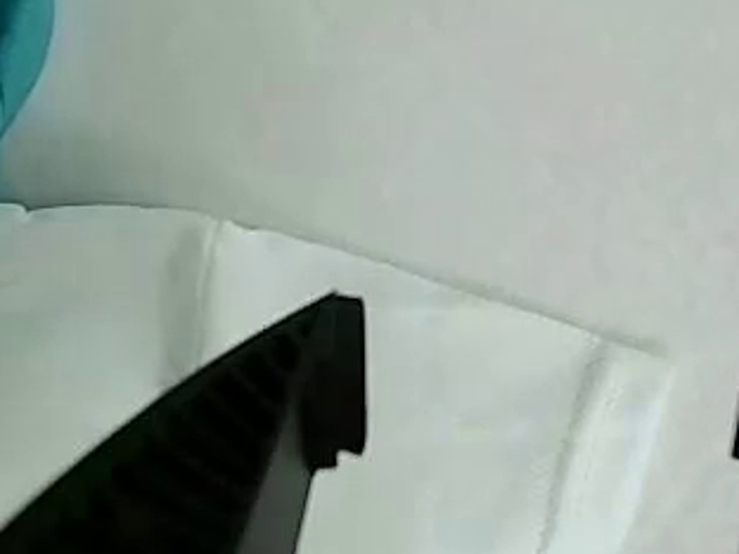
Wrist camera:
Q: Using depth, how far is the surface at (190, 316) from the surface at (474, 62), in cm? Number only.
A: 8.3
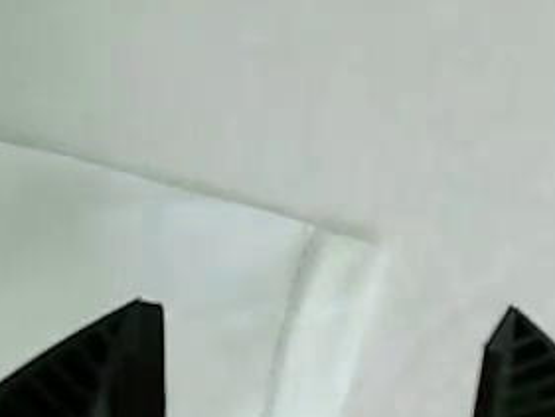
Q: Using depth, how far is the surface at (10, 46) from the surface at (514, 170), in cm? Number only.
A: 11.7
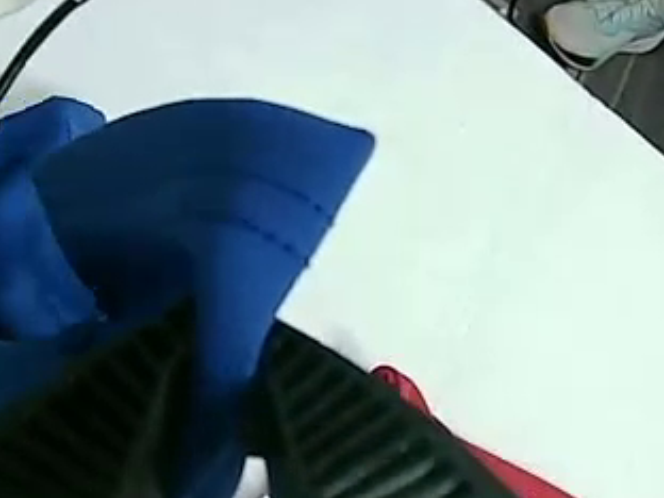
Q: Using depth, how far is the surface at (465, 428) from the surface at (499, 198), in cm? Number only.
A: 12.0
